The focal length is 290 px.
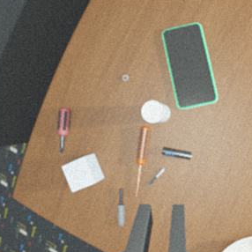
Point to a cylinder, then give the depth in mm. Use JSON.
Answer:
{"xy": [155, 112], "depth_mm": 425}

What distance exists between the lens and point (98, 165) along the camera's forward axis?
53.8cm

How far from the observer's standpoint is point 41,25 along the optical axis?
79.9cm

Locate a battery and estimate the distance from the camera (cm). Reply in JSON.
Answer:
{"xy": [176, 153], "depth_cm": 48.8}

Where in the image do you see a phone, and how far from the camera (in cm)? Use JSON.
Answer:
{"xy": [190, 66], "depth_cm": 48.6}

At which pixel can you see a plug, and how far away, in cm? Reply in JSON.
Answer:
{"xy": [121, 210], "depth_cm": 51.8}

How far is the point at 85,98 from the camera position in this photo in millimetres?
546

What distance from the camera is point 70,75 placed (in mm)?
554

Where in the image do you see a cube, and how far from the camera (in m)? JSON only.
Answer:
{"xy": [83, 172], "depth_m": 0.498}

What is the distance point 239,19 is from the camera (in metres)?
0.47

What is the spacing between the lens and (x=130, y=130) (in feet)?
1.72

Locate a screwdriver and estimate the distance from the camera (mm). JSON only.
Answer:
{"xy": [142, 151], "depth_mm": 501}

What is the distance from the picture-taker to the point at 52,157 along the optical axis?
1.862 feet

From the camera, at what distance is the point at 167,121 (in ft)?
1.66
